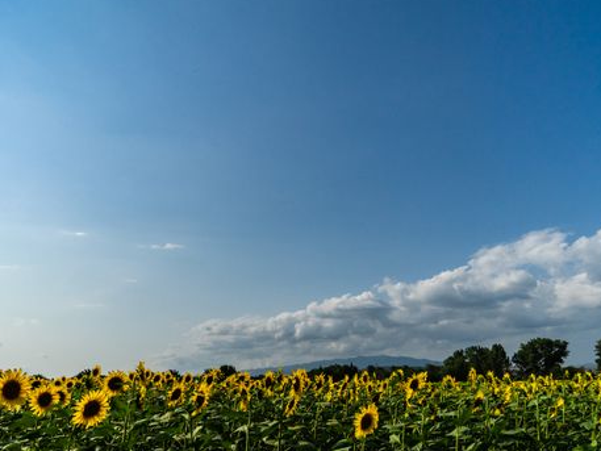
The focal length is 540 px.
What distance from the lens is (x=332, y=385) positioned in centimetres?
1189

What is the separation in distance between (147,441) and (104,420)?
3.47ft

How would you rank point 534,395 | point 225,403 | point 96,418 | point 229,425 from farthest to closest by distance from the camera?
point 534,395 → point 225,403 → point 229,425 → point 96,418

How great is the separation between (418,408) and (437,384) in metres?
5.76

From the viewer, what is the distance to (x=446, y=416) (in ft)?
27.1

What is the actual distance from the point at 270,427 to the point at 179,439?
1238 millimetres

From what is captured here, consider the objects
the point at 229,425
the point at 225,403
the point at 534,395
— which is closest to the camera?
the point at 229,425

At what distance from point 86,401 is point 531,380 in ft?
35.3

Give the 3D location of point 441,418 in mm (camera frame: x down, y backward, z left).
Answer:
(3315, -9210, -2374)

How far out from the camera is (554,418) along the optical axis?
1002 cm

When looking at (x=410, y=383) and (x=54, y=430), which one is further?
(x=410, y=383)

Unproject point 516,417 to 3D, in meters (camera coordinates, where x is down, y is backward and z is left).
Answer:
(3.44, -9.64, -3.80)

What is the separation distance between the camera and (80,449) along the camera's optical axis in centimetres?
682

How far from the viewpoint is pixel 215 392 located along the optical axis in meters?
10.4

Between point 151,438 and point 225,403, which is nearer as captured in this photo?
point 151,438

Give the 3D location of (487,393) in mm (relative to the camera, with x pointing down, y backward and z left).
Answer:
(3177, -10144, -3468)

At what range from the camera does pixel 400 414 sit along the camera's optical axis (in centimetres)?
932

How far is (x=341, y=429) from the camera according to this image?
7246mm

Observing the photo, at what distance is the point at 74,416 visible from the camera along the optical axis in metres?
6.91

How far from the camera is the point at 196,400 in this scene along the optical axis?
8112mm

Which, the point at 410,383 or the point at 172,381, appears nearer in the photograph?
the point at 410,383

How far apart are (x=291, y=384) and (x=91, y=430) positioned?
14.7ft

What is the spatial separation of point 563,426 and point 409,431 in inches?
131
